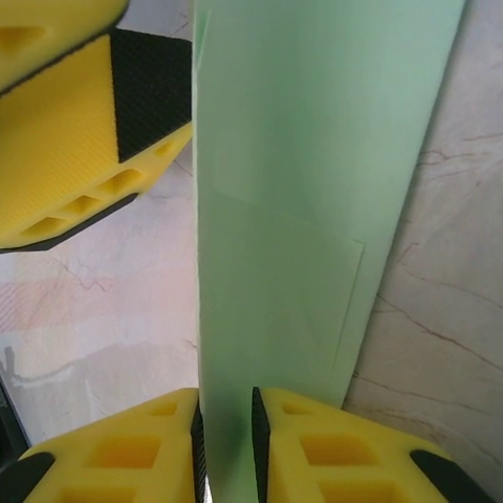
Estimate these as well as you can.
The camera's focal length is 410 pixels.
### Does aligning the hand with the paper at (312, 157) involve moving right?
Yes.

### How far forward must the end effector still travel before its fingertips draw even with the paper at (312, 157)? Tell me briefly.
Close to 11 millimetres.

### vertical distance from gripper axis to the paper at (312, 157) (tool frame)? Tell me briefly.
Just 54 millimetres up.

